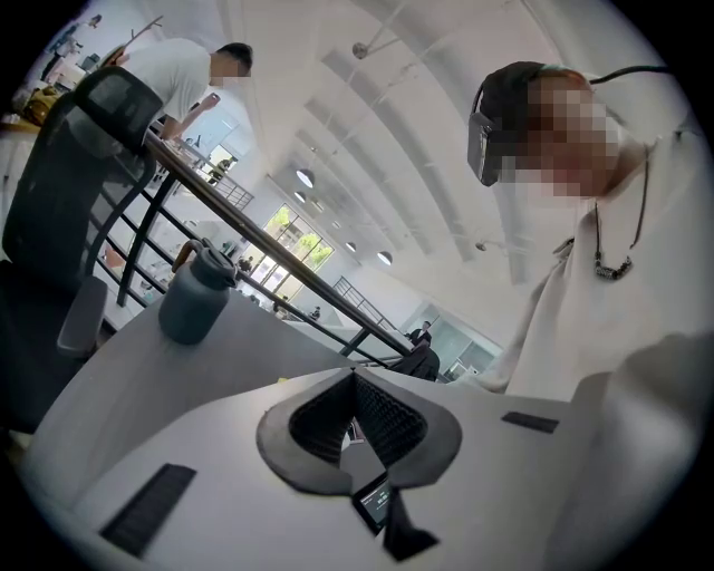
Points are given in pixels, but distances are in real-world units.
Measured point to point, the spot at pixel <275, 365> and the spot at pixel <227, 206> are 700 mm apart.
From the lens, the spot at pixel <227, 206> is about 607 mm away.
The estimated depth of the spot at pixel <311, 339> from the camera is 869 mm.
The distance from the camera to the spot at pixel <216, 350> comes out to 354 mm.
The spot at pixel <330, 292> lies at roughly 928 mm from the camera.
The spot at pixel <275, 365> lies at roughly 493 mm from the camera.
From the lens, the spot at pixel <289, 262> is about 796 mm away.
The depth of the spot at pixel <357, 312> is 1044 mm.
